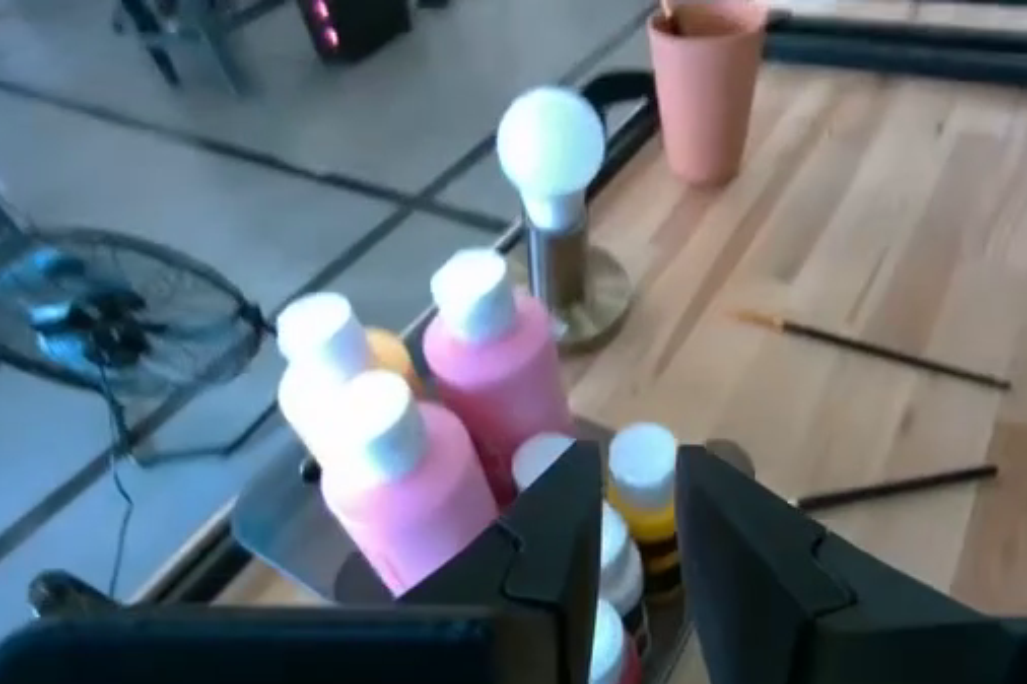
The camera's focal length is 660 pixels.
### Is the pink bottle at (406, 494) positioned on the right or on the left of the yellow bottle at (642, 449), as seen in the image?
Left

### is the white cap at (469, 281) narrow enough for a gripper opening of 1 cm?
No

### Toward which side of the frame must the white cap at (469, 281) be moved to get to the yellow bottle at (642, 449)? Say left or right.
Right

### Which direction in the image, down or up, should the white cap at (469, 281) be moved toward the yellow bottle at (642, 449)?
Down

